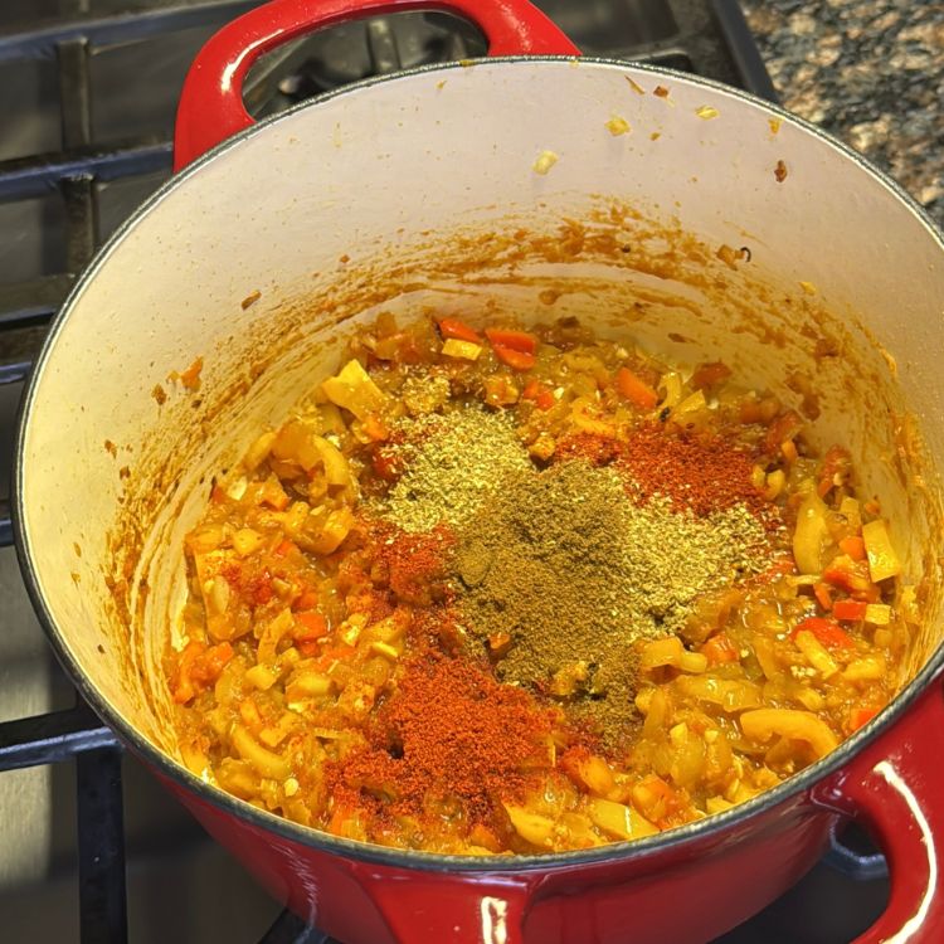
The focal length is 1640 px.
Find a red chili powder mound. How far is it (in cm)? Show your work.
Location: (448, 738)
Edge pixels: (337, 768), (549, 713)
Size in the image = √((549 - 337)² + (768 - 713)²) = 219 px
Physical size ≈ 6.1 cm
Distance = focal length × physical size / size in the image = 1640 × 6.1 / 219 = 45.7 cm
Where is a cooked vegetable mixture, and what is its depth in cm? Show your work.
Location: (529, 598)
Edge pixels: (186, 618), (896, 573)
Size in the image = √((896 - 186)² + (618 - 573)²) = 711 px
Physical size ≈ 21.2 cm
Distance = focal length × physical size / size in the image = 1640 × 21.2 / 711 = 48.9 cm
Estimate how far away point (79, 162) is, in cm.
54.1
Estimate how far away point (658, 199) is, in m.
0.515
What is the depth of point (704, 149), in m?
0.491
